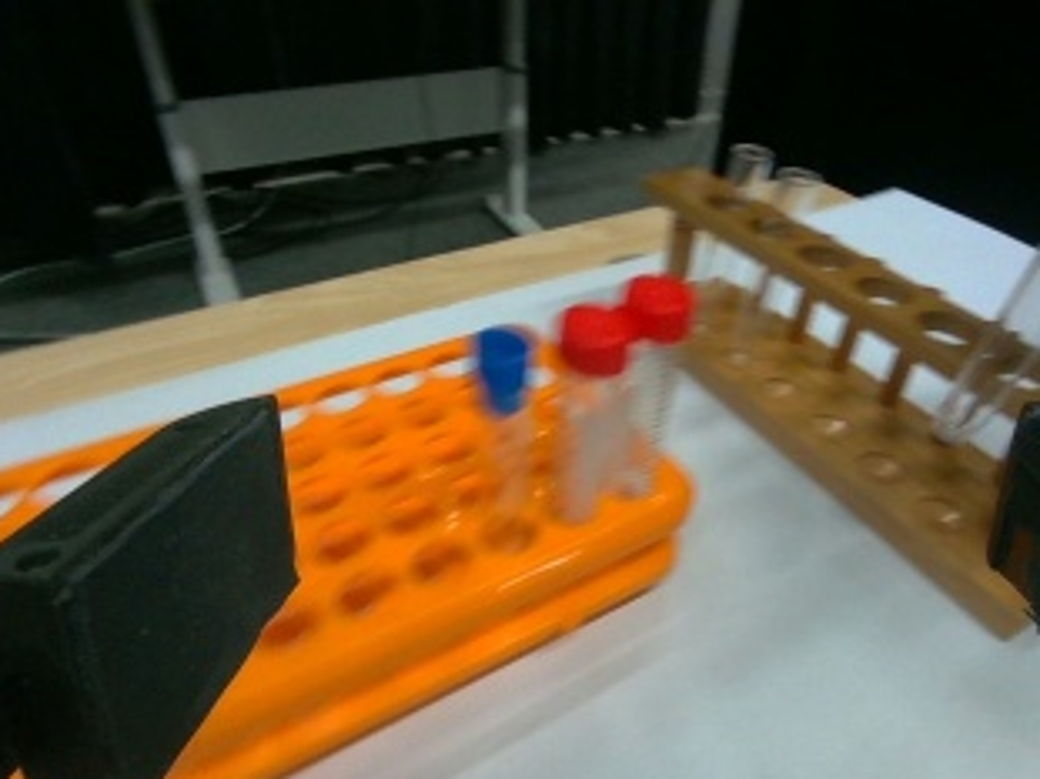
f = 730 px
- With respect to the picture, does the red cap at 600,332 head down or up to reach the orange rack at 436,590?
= down
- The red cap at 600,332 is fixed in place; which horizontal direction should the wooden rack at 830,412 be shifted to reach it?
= left
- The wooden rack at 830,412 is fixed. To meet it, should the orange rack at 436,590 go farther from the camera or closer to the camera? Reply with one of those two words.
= farther
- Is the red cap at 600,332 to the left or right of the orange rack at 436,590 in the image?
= right
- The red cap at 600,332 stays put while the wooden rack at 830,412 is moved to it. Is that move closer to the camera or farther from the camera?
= closer
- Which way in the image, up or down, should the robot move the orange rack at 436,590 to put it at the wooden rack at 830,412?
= up
